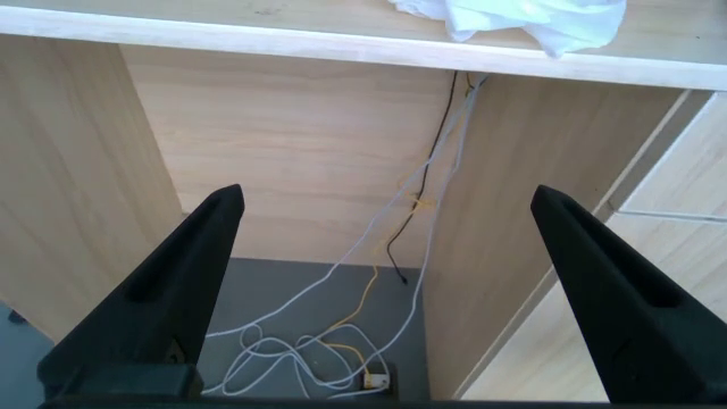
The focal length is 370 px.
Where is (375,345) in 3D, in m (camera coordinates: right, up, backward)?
(0.028, -0.368, -1.059)

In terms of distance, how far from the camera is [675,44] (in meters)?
0.272

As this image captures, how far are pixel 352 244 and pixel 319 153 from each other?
0.350m

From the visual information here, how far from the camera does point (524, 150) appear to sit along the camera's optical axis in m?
0.556

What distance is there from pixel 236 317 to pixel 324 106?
65.9cm

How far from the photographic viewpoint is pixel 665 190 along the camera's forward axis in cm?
36.1

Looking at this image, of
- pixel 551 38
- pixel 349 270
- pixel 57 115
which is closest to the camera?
pixel 551 38

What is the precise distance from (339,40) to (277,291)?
3.204 feet

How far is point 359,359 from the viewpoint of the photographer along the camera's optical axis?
1035 mm

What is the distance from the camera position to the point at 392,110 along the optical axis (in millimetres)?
812

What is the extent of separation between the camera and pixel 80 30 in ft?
0.855

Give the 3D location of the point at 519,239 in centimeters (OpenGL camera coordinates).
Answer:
(22.7, -3.5, -55.2)

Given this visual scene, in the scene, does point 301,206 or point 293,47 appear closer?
point 293,47

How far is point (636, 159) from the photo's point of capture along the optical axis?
34.5cm

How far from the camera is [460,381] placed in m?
0.768

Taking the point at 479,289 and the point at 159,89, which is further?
the point at 159,89

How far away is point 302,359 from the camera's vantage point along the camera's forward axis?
102.4 centimetres

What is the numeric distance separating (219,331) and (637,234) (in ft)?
3.304

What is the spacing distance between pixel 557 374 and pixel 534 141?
42.1 cm

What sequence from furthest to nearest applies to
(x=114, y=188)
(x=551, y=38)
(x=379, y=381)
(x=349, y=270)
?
(x=349, y=270), (x=379, y=381), (x=114, y=188), (x=551, y=38)

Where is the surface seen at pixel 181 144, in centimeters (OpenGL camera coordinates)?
(-44.5, 17.0, -89.7)

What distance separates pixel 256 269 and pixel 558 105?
96.2 cm

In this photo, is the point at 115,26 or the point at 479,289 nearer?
the point at 115,26
